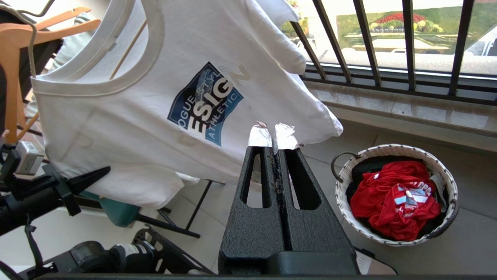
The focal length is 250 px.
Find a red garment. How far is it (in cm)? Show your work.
Pixel: (392, 199)
Edge pixels: (379, 230), (420, 162)
Apparent size = sqrt((420 - 379)^2 + (230 - 162)^2) = 79 px
True size ≈ 28.4 cm
Depth = focal length * true size / apparent size = 250 * 28.4 / 79 = 89.9 cm
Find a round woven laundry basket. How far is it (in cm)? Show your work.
Pixel: (390, 149)
Edge pixels: (388, 144), (405, 245)
Apparent size = sqrt((405 - 388)^2 + (245 - 144)^2) = 102 px
True size ≈ 35.4 cm
Depth = focal length * true size / apparent size = 250 * 35.4 / 102 = 86.8 cm
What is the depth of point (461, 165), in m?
1.035
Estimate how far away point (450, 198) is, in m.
0.782
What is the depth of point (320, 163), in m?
1.383
